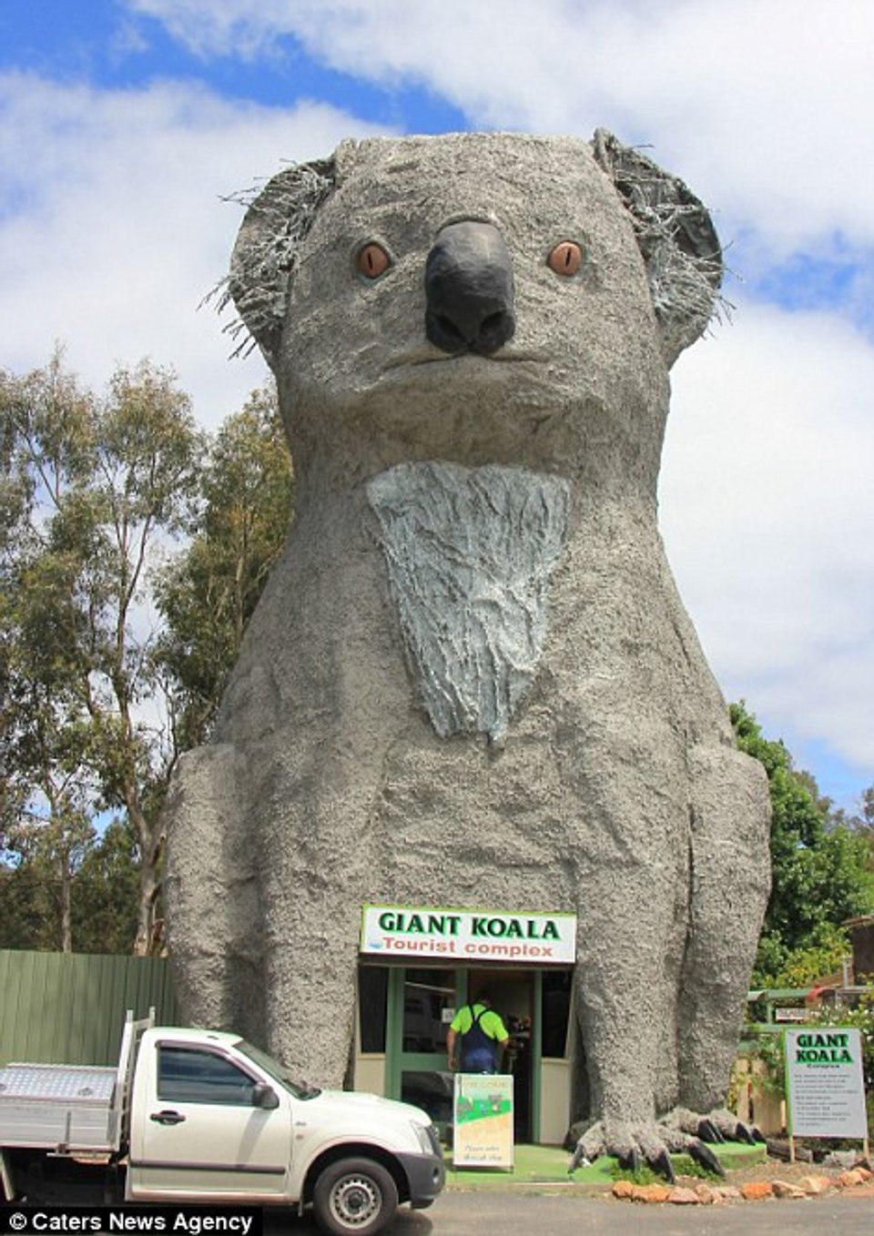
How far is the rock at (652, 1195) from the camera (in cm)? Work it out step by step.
Edge pixels: (633, 1193), (671, 1193)
Actual size ≈ 25.2 cm
Size in the image = 671 - 633 = 38 px
Focal length ≈ 1360 px
Distance from the camera = focal length * actual size / size in the image = 1360 * 25.2 / 38 = 901.9 cm
